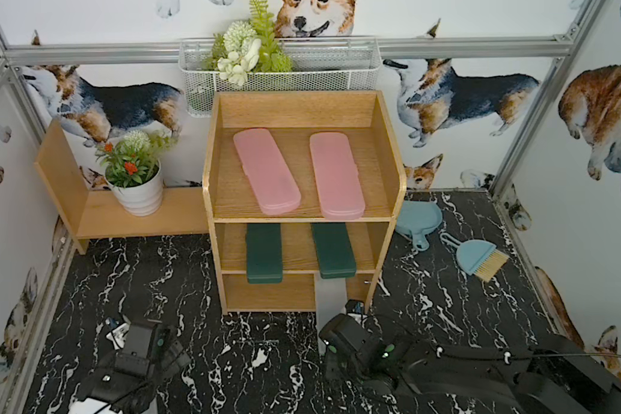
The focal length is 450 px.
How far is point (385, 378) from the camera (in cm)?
65.0
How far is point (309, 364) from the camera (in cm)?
93.0
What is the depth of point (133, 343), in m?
0.648
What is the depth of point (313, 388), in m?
0.899
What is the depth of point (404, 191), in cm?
71.2
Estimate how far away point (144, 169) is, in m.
1.006
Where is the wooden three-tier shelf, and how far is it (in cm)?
(376, 156), 86.2 cm
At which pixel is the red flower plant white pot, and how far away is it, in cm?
(133, 170), 99.4 cm
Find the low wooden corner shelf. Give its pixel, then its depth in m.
(91, 214), 1.117 m
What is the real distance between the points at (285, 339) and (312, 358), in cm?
7.2
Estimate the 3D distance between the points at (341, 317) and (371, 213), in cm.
18.3
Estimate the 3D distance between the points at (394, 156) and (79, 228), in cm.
75.4
